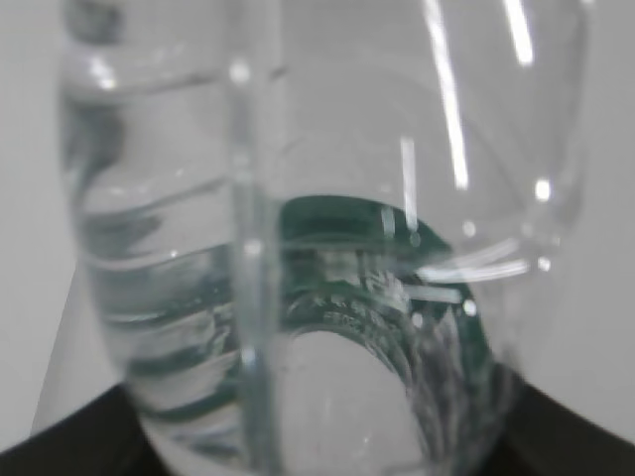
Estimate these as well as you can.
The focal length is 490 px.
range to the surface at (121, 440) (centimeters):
6.6
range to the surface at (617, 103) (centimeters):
34.1
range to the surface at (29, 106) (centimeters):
43.6
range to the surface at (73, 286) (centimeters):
50.3
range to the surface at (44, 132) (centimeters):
46.1
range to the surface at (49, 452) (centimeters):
6.3
